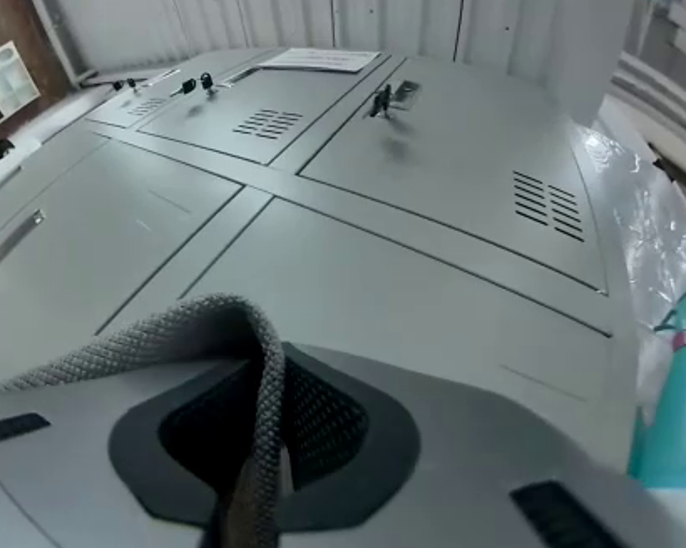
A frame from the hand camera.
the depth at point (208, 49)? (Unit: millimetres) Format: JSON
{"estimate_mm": 1420}
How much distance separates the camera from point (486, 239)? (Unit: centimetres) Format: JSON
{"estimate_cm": 17.5}
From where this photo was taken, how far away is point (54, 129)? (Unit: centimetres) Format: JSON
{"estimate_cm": 156.4}
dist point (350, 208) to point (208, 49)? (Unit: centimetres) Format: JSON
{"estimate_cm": 249.6}
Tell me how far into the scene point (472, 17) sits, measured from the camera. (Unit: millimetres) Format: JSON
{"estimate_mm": 880}
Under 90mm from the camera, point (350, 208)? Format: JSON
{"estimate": false}
